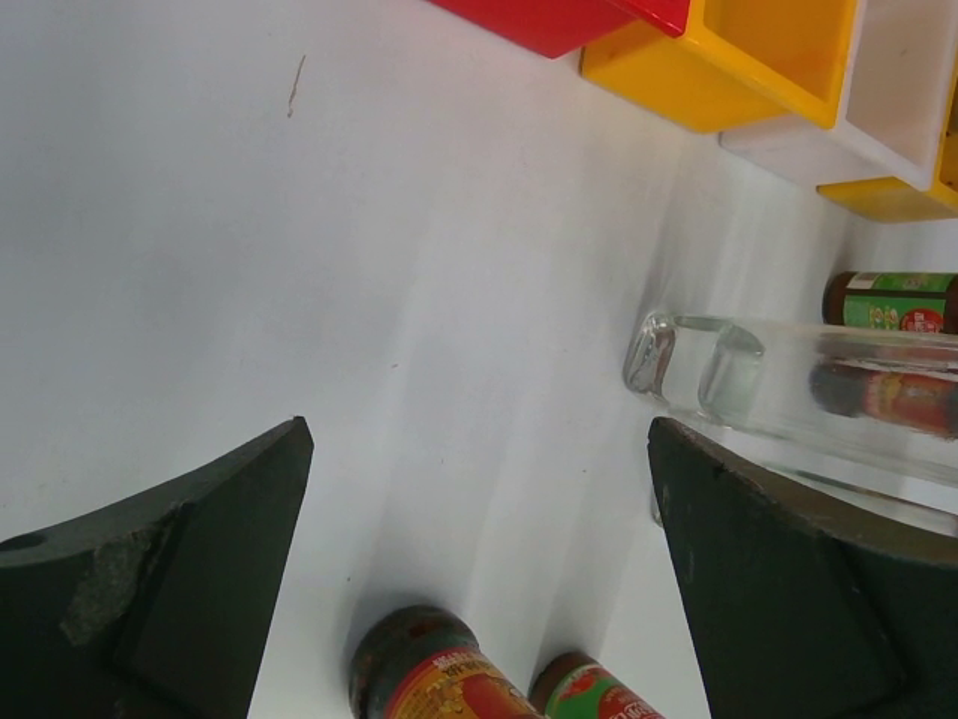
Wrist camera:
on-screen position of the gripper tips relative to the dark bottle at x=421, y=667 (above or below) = above
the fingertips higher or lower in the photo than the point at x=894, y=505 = higher
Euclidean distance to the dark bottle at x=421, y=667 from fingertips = 0.153 m
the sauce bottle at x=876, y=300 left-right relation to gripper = right
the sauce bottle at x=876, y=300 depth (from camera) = 0.431 m
